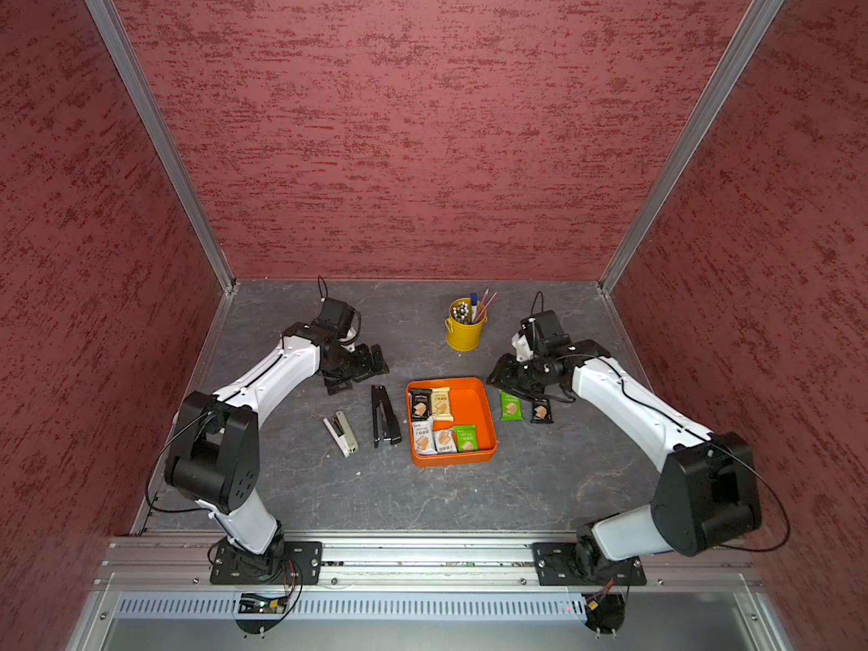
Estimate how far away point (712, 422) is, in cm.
85.4
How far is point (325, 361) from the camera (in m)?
0.68
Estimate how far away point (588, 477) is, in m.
0.87
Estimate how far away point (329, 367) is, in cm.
74.4
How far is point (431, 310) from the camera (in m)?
1.17
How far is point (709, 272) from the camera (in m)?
0.87
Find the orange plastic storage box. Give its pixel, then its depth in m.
(450, 419), 0.940 m
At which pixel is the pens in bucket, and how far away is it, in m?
(471, 312), 1.045 m
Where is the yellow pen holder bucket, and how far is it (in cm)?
(462, 337), 104.1 cm
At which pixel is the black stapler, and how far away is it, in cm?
(386, 427), 91.3 cm
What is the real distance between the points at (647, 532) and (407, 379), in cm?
59.8
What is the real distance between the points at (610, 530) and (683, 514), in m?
0.21
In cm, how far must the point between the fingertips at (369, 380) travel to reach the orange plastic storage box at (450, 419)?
21.8
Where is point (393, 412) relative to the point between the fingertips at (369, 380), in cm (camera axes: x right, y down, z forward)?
5.4, 8.3, 4.6
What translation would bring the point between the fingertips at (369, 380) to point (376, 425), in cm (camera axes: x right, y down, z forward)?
1.5, 10.8, 2.0
